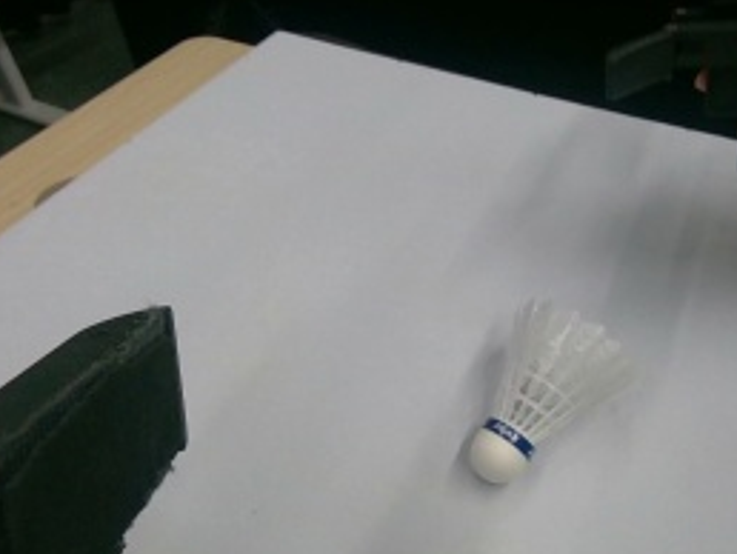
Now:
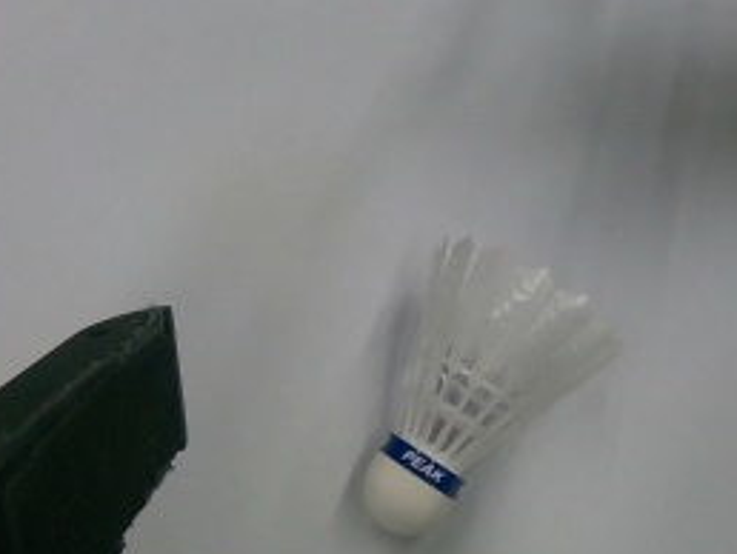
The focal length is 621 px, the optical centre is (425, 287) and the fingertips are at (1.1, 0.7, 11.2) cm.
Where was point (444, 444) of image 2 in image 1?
[525, 423]
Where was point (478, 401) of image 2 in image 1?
[550, 400]
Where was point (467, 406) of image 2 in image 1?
[542, 403]
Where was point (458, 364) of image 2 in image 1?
[535, 374]
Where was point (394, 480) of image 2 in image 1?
[491, 444]
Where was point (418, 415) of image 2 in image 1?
[509, 405]
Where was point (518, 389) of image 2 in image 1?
[575, 395]
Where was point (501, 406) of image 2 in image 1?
[564, 406]
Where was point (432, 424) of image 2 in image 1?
[519, 411]
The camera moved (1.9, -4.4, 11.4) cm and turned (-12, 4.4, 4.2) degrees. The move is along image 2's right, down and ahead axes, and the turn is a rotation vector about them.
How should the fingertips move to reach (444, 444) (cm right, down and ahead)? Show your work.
Same point in image 1: (525, 423)
Lens distortion: small
Without the rotation = (525, 423) rotated by (12, -4.4, -4.2) degrees = (479, 285)
Parallax in y = 285 − 444 = -159 px
Pixels from centre = 285 − 287 = -2 px
Depth = (focal length × move down − pixels from centre × move ahead) ÷ parallax = (621 × (-4.4) − (-2) × 11.4) ÷ (-159) = (-2732.4 − (-22.8)) ÷ (-159) = -2709.6 ÷ (-159) = 17.0 cm
Right of the camera = (x − centre x) × depth ÷ focal length = (444 − 425) × 17.0 ÷ 621 = 0.5 cm
Down from the camera = (y − centre y) × depth ÷ focal length = (444 − 287) × 17.0 ÷ 621 = 4.3 cm
From the fingertips = (right, down, depth) − fingertips = (0.5, 4.3, 17.0) − (1.1, 0.7, 11.2) = (-0.6, 3.6, 5.8) cm
Is that point where the fingertips would close? no
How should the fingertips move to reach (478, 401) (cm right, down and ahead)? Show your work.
Same point in image 1: (550, 400)
Lens distortion: small
Without the rotation = (550, 400) rotated by (12, -4.4, -4.2) degrees = (502, 261)
Parallax in y = 261 − 401 = -140 px
Pixels from centre = 261 − 287 = -26 px
Depth = (focal length × move down − pixels from centre × move ahead) ÷ parallax = (621 × (-4.4) − (-26) × 11.4) ÷ (-140) = (-2732.4 − (-296.4)) ÷ (-140) = -2436 ÷ (-140) = 17.4 cm
Right of the camera = (x − centre x) × depth ÷ focal length = (478 − 425) × 17.4 ÷ 621 = 1.5 cm
Down from the camera = (y − centre y) × depth ÷ focal length = (401 − 287) × 17.4 ÷ 621 = 3.2 cm
From the fingertips = (right, down, depth) − fingertips = (1.5, 3.2, 17.4) − (1.1, 0.7, 11.2) = (0.4, 2.5, 6.2) cm
Is that point where the fingertips would close? no
